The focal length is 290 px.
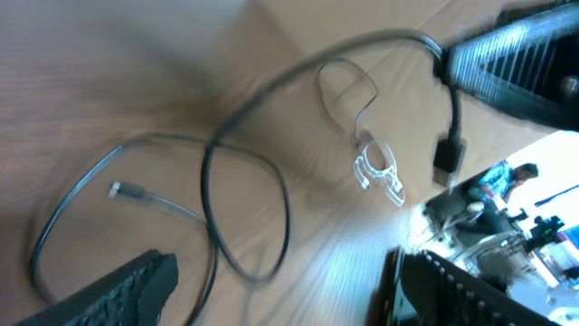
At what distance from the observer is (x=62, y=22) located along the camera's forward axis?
12.75 inches

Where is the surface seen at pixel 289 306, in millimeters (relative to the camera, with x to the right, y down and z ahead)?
(-3, 162, 332)

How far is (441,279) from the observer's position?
0.074 m

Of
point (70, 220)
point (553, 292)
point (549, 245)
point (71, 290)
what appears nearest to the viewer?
point (71, 290)

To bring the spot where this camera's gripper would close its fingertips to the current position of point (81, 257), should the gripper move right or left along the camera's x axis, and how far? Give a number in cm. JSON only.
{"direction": "left", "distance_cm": 15.7}

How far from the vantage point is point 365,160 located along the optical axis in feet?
2.481

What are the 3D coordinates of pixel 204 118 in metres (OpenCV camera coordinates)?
(-0.121, -0.062, 0.406)

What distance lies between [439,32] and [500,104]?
710 millimetres

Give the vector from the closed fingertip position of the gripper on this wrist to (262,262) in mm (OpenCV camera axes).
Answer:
(-32, 80, 244)

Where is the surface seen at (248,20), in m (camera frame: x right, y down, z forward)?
(-0.107, -0.352, 0.722)

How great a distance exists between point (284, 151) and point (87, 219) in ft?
1.046

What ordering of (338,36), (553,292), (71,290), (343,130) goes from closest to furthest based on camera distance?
(71,290)
(553,292)
(343,130)
(338,36)

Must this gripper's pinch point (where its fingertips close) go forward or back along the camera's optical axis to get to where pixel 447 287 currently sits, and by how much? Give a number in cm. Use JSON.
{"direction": "back", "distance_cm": 2.3}

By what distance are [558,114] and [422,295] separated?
0.426 ft

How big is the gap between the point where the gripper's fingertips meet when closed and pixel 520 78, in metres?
0.143

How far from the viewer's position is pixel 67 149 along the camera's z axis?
0.254 m

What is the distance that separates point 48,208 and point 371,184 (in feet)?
2.002

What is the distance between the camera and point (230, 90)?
49.1 centimetres

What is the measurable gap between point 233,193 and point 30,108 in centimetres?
21.1

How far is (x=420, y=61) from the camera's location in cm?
77.1

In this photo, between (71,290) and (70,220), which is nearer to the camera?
(71,290)

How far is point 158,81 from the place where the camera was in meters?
0.381

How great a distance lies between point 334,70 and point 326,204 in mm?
506

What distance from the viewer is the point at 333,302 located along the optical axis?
0.386 metres

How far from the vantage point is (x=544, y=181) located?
2373 mm

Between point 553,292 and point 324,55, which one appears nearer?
point 553,292

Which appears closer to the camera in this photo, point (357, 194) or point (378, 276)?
point (378, 276)
